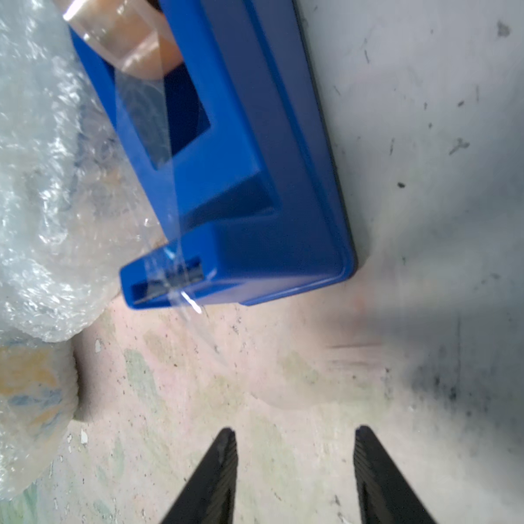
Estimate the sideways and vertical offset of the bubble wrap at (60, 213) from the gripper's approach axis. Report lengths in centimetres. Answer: 10.1 centimetres to the left / 4.9 centimetres up
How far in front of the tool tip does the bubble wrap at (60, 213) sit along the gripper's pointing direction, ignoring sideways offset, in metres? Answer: 0.064 metres
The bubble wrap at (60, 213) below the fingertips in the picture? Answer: no
